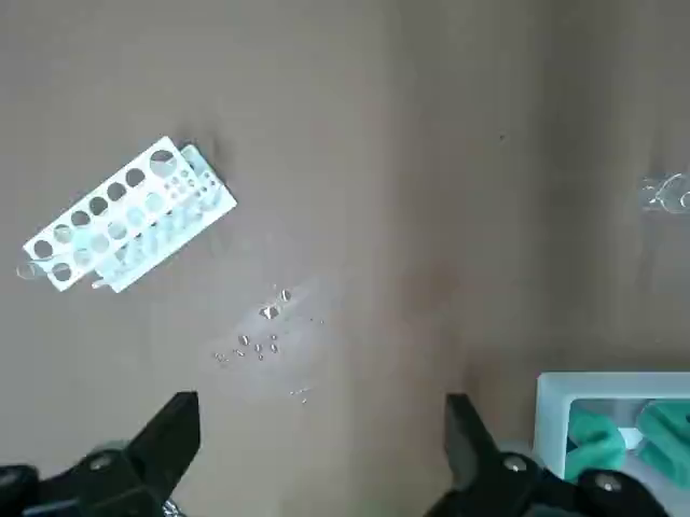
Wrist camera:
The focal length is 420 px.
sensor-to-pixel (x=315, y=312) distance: 61.2 cm.
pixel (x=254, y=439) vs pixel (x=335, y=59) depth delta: 9.6 cm.
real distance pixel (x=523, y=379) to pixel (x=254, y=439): 42.2 cm.
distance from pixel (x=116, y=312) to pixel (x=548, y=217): 63.7 cm.
